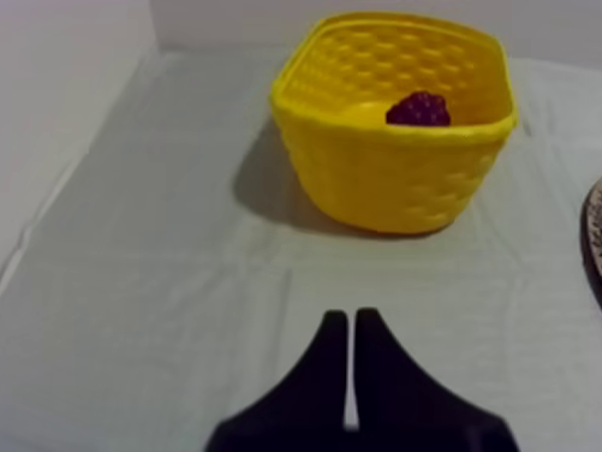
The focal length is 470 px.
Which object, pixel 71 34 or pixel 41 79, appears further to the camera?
pixel 71 34

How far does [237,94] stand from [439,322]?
391mm

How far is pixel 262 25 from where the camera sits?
65.3 cm

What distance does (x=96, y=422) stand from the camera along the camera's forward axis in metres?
0.285

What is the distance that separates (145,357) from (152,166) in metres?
0.232

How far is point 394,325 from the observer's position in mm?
328

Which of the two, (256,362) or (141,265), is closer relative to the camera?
(256,362)

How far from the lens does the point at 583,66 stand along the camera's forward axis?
23.80 inches

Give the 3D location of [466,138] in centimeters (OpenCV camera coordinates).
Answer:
(11.1, -5.9, 29.6)

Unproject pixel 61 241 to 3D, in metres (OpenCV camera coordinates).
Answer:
(-0.237, 0.014, 0.416)

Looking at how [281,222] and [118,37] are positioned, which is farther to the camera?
[118,37]

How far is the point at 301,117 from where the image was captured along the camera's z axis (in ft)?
1.055

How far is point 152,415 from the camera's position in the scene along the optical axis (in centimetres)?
28.9

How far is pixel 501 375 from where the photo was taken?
290mm

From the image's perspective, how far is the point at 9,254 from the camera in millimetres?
397

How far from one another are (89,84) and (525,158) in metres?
0.522

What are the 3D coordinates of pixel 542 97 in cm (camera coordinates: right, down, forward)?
(31.8, -17.2, 54.0)

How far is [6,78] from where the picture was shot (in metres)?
0.370

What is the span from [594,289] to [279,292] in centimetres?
26.2

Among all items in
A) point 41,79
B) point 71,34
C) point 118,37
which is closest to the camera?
point 41,79

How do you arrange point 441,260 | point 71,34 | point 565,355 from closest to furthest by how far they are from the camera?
point 565,355, point 441,260, point 71,34

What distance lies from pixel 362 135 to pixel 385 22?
0.224 metres

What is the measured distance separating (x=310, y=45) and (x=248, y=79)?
18.9 centimetres
